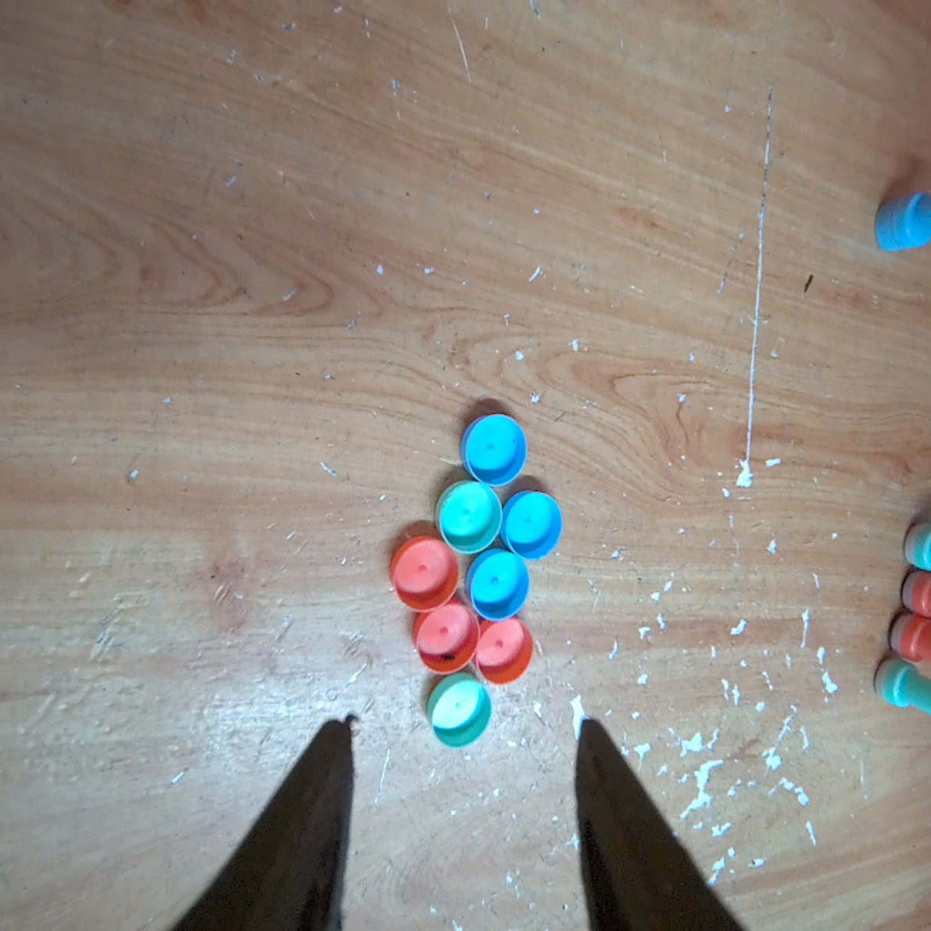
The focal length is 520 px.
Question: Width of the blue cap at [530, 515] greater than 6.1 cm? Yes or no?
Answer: No.

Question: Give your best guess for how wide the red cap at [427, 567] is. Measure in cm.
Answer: 2.7 cm.

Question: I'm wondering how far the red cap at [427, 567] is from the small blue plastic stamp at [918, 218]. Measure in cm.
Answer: 30.1 cm.

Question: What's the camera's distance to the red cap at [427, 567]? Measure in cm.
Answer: 20.6 cm.

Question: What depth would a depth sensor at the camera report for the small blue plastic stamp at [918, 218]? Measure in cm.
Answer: 26.9 cm.

